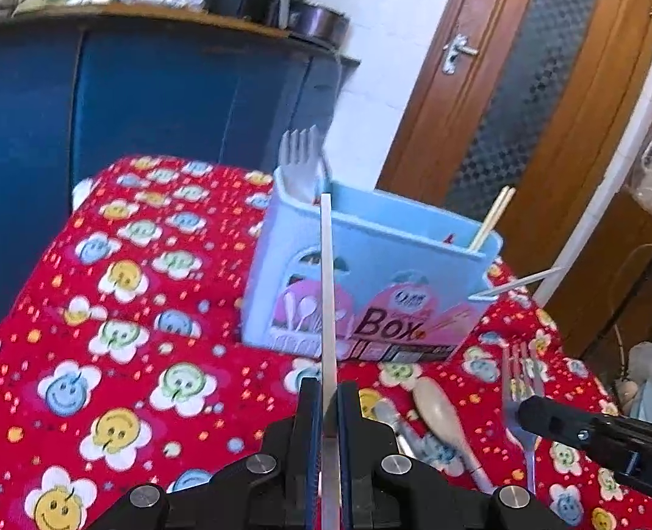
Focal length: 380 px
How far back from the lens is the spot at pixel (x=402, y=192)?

Measured from the camera, the spot at pixel (x=402, y=192) is 1579 millimeters away.

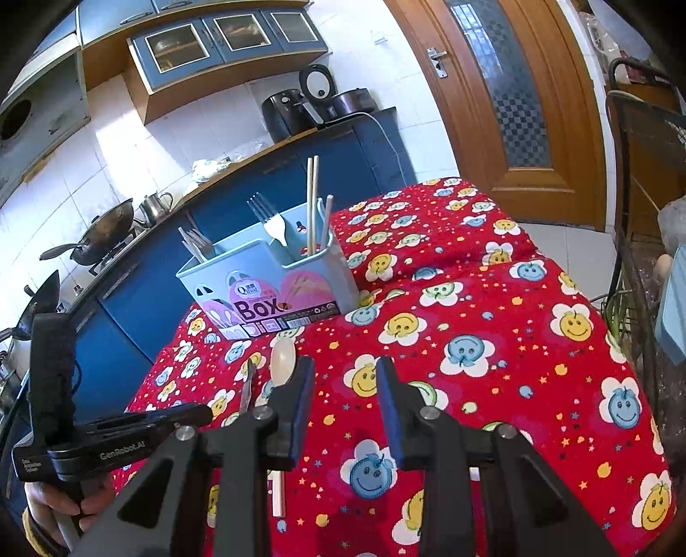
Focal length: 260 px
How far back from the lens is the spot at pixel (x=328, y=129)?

Measured from the camera, the spot at pixel (x=328, y=129) is 961 millimeters away.

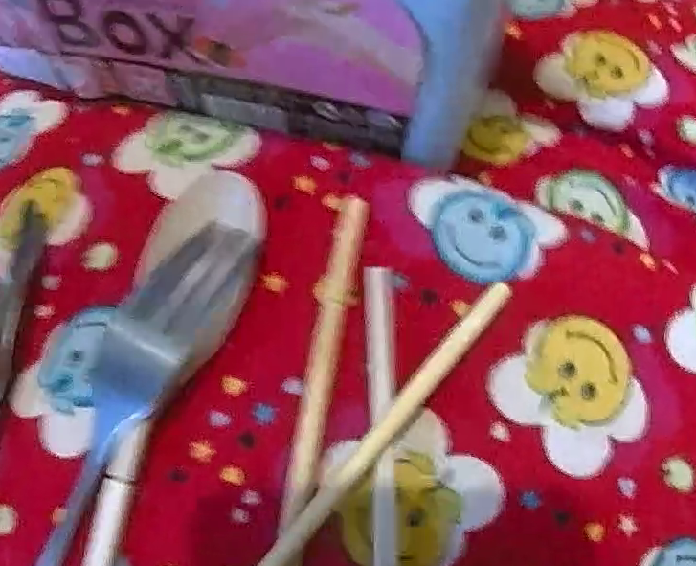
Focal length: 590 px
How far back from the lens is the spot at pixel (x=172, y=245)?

Measured from the camera, the spot at pixel (x=172, y=245) is 145 millimeters away.

